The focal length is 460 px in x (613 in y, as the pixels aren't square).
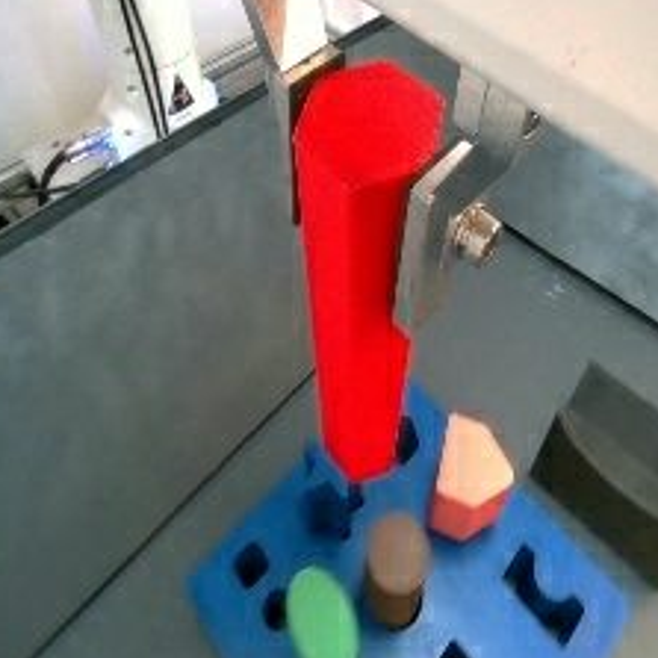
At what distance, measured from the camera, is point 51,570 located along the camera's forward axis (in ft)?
1.16

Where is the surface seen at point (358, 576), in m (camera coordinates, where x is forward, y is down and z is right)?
(0.332, 0.135, 0.021)

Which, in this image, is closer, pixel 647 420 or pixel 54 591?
pixel 54 591

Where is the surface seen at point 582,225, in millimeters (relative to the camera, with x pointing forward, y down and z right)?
(556, -94, 307)

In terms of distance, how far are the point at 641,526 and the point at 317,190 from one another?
14.36 inches

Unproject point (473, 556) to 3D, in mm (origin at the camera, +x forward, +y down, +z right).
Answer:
(337, 126, 107)

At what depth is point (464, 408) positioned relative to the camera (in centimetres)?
46.6

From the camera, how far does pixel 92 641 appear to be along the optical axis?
356 mm

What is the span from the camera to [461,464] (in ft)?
1.05

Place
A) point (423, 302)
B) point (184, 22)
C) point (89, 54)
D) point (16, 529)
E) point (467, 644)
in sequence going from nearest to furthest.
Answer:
point (423, 302) → point (467, 644) → point (16, 529) → point (184, 22) → point (89, 54)

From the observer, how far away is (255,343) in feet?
1.48

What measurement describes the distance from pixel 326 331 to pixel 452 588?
0.748 feet

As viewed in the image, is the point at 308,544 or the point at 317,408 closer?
the point at 308,544

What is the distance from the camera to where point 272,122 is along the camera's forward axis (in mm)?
470

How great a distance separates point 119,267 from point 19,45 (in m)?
0.53

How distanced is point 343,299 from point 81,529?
325 mm

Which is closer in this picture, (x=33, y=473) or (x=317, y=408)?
(x=33, y=473)

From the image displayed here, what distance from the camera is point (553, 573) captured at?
12.98 inches

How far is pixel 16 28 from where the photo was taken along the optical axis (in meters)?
0.71

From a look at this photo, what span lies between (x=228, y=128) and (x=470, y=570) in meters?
0.36

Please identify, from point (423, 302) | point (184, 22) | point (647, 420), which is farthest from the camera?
point (184, 22)

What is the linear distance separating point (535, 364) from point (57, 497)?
461 mm

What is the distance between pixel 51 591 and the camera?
354 millimetres
